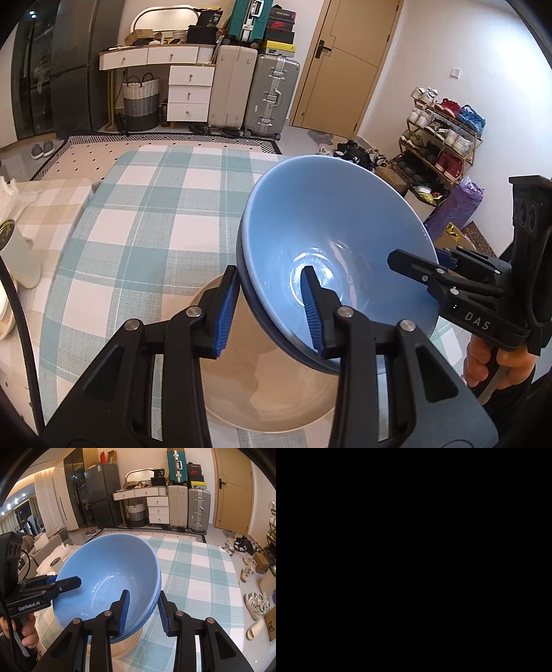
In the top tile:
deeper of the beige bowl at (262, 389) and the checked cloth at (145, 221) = the checked cloth
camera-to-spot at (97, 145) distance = 147.5 centimetres
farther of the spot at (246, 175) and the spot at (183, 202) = the spot at (246, 175)
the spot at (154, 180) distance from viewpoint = 47.9 centimetres
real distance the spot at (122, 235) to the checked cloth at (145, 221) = 6.0 centimetres
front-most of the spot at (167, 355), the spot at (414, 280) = the spot at (167, 355)
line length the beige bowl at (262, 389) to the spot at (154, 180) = 50.8 centimetres
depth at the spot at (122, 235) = 33.8 centimetres
